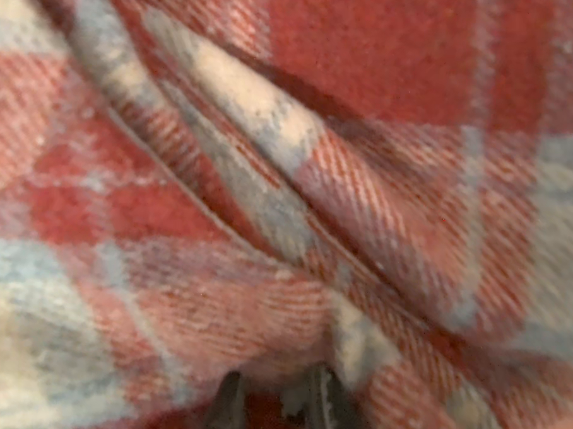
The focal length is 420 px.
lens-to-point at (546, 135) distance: 3.5 inches
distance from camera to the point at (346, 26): 3.4 inches
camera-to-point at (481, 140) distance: 3.5 inches
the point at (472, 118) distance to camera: 3.5 inches
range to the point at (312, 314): 3.8 inches
